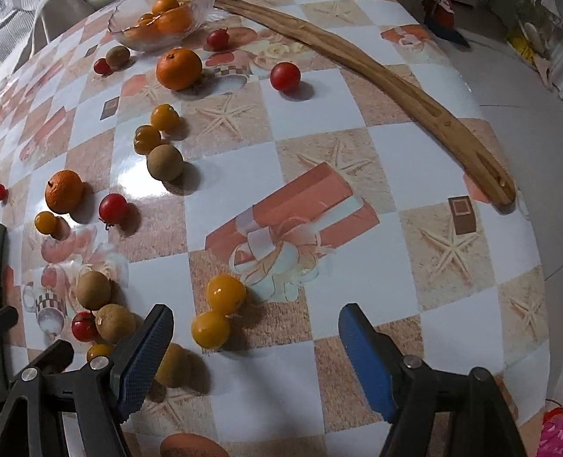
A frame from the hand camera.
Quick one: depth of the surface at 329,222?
It's 6.1 in away.

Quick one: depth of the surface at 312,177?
It's 6.4 in away.

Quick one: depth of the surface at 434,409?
It's 2.0 in away.

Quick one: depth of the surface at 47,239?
It's 6.7 in away.

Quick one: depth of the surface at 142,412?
It's 5.1 in away.

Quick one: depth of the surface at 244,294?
It's 5.4 in away.

